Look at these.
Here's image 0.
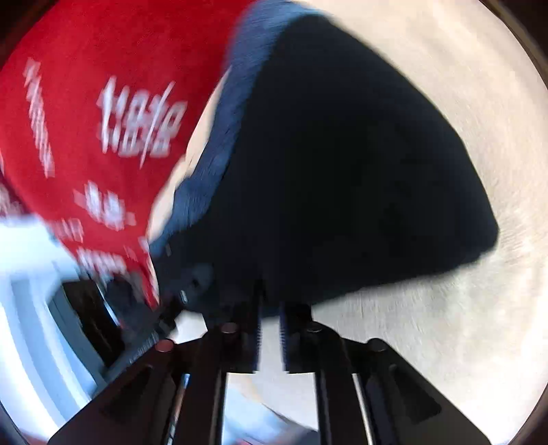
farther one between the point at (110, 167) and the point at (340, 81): The point at (110, 167).
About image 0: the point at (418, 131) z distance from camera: 73 mm.
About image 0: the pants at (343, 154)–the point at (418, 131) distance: 45 mm.
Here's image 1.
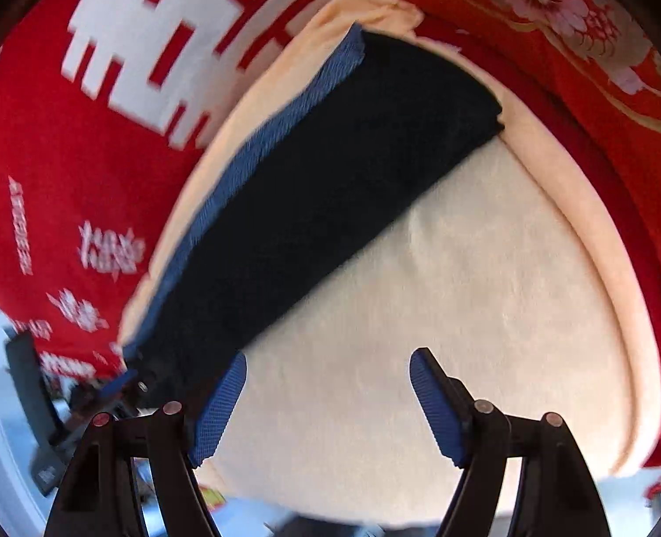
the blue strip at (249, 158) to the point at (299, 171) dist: 63 mm.
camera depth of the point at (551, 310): 110 mm.
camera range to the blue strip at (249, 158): 223 mm.
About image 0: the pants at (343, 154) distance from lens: 106 mm.
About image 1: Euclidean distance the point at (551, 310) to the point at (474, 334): 49 mm.
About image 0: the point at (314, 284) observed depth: 127 mm.
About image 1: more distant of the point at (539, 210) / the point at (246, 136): The point at (246, 136).
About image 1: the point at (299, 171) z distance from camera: 194 mm.
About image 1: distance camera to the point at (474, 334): 136 mm.
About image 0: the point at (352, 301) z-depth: 111 mm.
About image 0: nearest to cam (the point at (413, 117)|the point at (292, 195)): The point at (413, 117).
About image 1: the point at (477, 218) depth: 136 mm.
